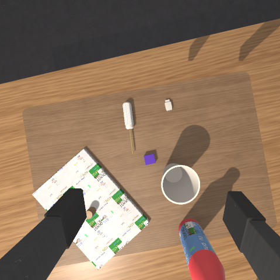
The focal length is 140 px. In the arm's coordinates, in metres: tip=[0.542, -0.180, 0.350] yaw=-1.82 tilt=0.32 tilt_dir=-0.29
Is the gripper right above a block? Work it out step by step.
Block: pixel (149, 159)
Going straight down, the gripper lands at: (153, 160)
Offset right in the image ≈ -0.012 m
Offset up in the image ≈ 0.001 m
Image right, in the arm's axes = (cos(yaw), sin(yaw)) = (cos(-1.82), sin(-1.82)) = (-0.247, -0.969)
Image up, in the arm's axes = (-sin(yaw), cos(yaw)) = (0.969, -0.247)
Move = offset right × image right + offset up × image up = -0.012 × (-0.247, -0.969) + 0.001 × (0.969, -0.247) = (0.004, 0.011) m
New position = tip + move = (0.542, -0.180) + (0.004, 0.011) = (0.546, -0.169) m
Length of the move = √(0.004² + 0.011²) = 0.012 m
Lined up (within 0.02 m)? 0.012 < 0.02, so yes
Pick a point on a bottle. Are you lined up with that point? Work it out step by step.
Bottle: pixel (200, 253)
Going straight down, the gripper lands at: (153, 160)
Offset right in the image ≈ 0.083 m
Offset up in the image ≈ -0.149 m
Image right, in the arm's axes = (cos(yaw), sin(yaw)) = (cos(-1.82), sin(-1.82)) = (-0.247, -0.969)
Image up, in the arm's axes = (-sin(yaw), cos(yaw)) = (0.969, -0.247)
Move = offset right × image right + offset up × image up = 0.083 × (-0.247, -0.969) + (-0.149) × (0.969, -0.247) = (-0.165, -0.044) m
New position = tip + move = (0.542, -0.180) + (-0.165, -0.044) = (0.377, -0.224) m
Length of the move = √((-0.165)² + (-0.044)²) = 0.171 m
Lined up (within 0.02 m)? 0.171 ≥ 0.02, so no
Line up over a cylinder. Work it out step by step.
Cylinder: pixel (90, 212)
Going straight down, the gripper lands at: (153, 160)
Offset right in the image ≈ -0.145 m
Offset up in the image ≈ -0.122 m
Image right, in the arm's axes = (cos(yaw), sin(yaw)) = (cos(-1.82), sin(-1.82)) = (-0.247, -0.969)
Image up, in the arm's axes = (-sin(yaw), cos(yaw)) = (0.969, -0.247)
Move = offset right × image right + offset up × image up = -0.145 × (-0.247, -0.969) + (-0.122) × (0.969, -0.247) = (-0.082, 0.171) m
New position = tip + move = (0.542, -0.180) + (-0.082, 0.171) = (0.460, -0.009) m
Length of the move = √((-0.082)² + 0.171²) = 0.190 m
Lined up before the move (within 0.02 m)? 0.190 ≥ 0.02, so no
